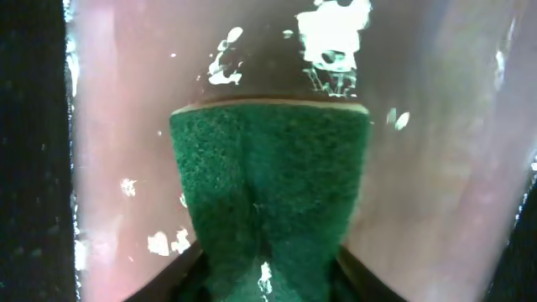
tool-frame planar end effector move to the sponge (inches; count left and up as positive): -0.1, 1.5
